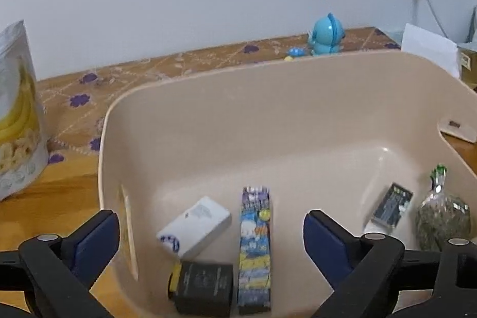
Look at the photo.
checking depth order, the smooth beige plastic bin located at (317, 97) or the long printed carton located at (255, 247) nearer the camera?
The long printed carton.
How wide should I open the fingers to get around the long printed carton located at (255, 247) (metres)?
0.024 metres.
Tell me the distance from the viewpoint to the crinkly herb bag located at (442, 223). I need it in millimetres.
284 millimetres.
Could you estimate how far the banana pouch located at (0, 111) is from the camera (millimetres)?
329 millimetres.
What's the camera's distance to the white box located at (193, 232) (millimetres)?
308 millimetres.
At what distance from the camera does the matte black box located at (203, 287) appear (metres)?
0.251 metres.
